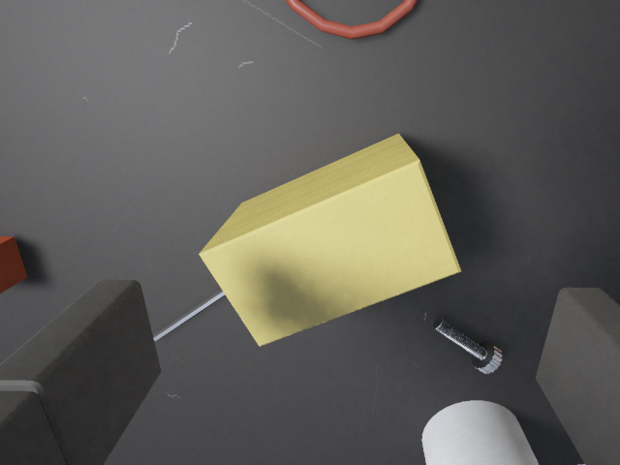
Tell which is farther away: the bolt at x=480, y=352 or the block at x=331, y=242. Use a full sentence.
Of the two, the bolt at x=480, y=352 and the block at x=331, y=242, the farther is the bolt.
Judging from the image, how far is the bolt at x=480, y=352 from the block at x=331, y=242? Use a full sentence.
The estimated distance from the block at x=331, y=242 to the bolt at x=480, y=352 is 10.8 cm.
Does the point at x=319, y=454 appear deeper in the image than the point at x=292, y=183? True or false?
True.
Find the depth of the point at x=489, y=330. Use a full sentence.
The z-distance from the camera to the point at x=489, y=330 is 17.9 cm.
